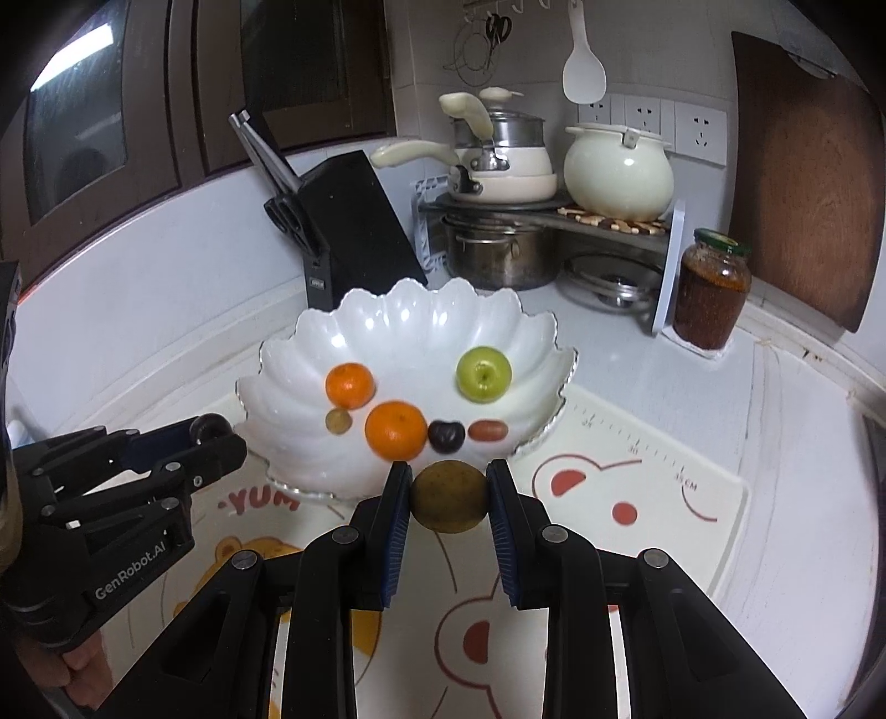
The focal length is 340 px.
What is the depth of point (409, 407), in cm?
25.7
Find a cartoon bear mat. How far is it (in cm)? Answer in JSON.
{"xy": [636, 498], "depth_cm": 22.3}
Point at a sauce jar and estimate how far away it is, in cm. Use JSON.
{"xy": [711, 288], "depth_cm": 30.8}
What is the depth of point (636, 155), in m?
0.304
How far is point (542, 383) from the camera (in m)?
0.282
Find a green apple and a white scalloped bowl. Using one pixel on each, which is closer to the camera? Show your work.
Green apple: at (483, 373), depth ≈ 28.6 cm
White scalloped bowl: at (410, 327), depth ≈ 38.0 cm
Compare the depths: 28.6 < 38.0
Closer: green apple
